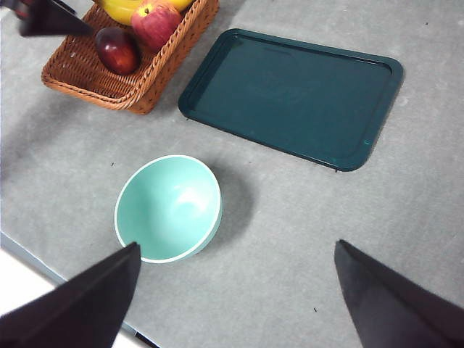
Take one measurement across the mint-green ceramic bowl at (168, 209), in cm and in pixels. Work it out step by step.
True size ~ 11.9 cm
Edges: (114, 209), (222, 209)
Size in the image = 222 - 114 = 108 px
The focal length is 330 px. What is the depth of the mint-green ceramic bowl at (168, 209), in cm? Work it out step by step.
Depth = focal length * true size / size in the image = 330 * 11.9 / 108 = 36.4 cm
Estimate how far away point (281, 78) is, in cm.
44.4
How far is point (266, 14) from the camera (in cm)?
50.7
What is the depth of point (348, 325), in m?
0.307
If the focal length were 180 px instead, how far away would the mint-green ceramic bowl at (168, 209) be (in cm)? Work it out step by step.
Depth = focal length * true size / size in the image = 180 * 11.9 / 108 = 19.8 cm
